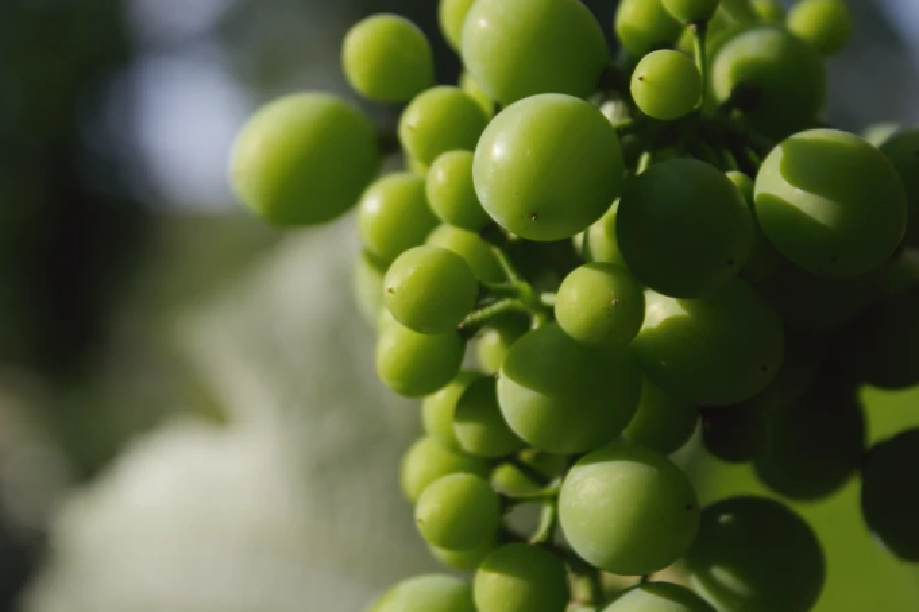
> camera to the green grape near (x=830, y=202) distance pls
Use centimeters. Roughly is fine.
11 centimeters
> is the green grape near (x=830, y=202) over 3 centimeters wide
No
